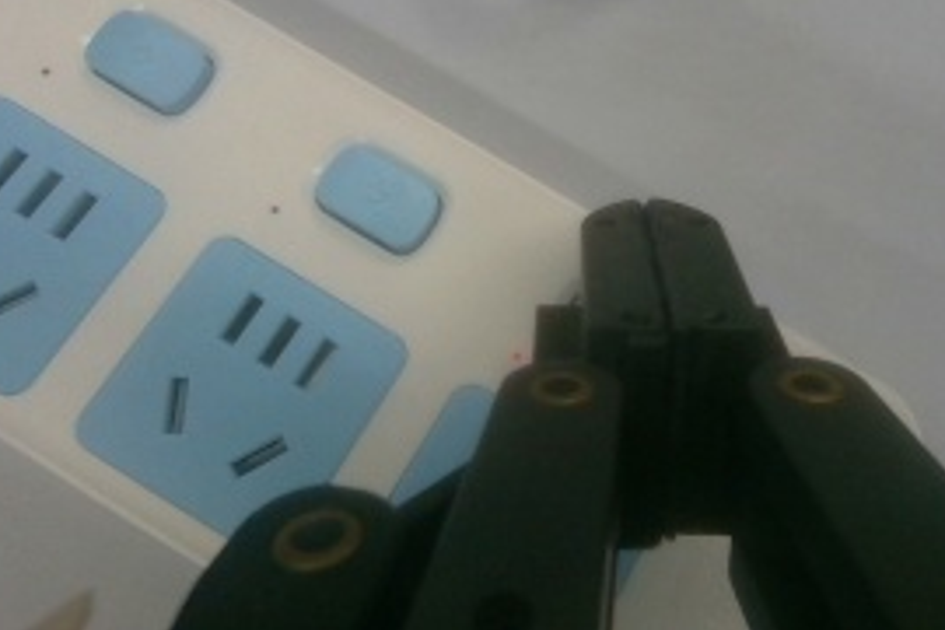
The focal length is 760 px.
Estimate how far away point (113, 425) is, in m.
0.103
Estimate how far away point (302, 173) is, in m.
0.115
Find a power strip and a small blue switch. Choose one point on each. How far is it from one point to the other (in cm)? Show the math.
Power strip: pixel (197, 267), depth ≈ 10.9 cm
Small blue switch: pixel (148, 57), depth ≈ 11.6 cm
Gap across the image ≈ 3.3 cm
Depth gap = 11.6 - 10.9 = 0.7 cm
Straight-line distance = √(gap across the image² + depth gap²) = √(3.3² + 0.7²) = 3.4 cm
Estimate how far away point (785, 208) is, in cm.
15.4
